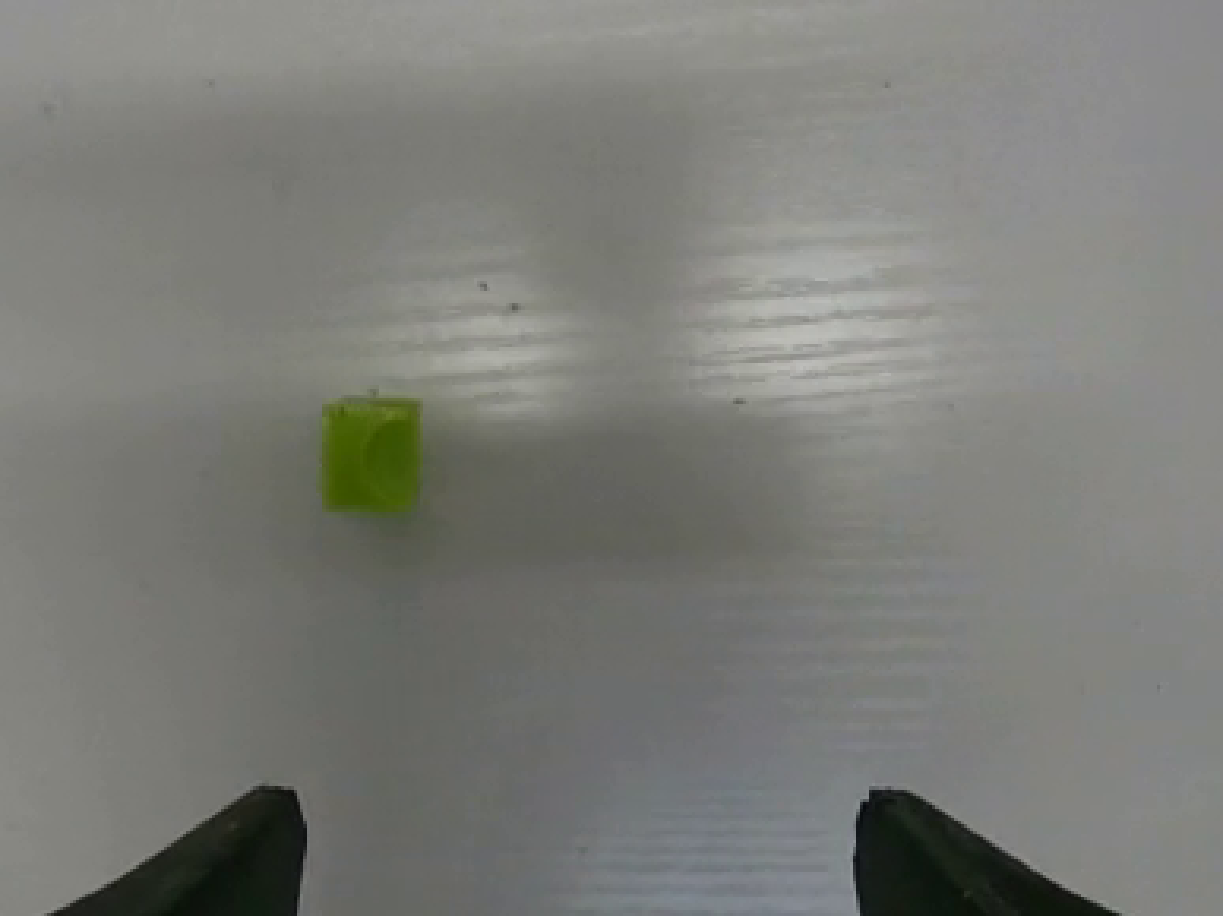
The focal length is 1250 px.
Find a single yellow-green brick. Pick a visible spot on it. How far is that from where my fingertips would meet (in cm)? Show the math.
Where the fingertips would meet: pixel (574, 815), depth ≈ 14.9 cm
Single yellow-green brick: pixel (371, 456), depth ≈ 18.9 cm
Ahead = object depth − fingertip depth = 18.9 − 14.9 = 4.0 cm
Right of the fingertips ≈ -3.2 cm
Down from the fingertips ≈ -4.9 cm
Total distance = √(ahead² + right² + down²) = √(4.0² + (-3.2)² + (-4.9)²) = 7.1 cm
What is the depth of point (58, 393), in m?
0.198
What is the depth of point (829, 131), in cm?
18.7
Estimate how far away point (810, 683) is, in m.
0.210
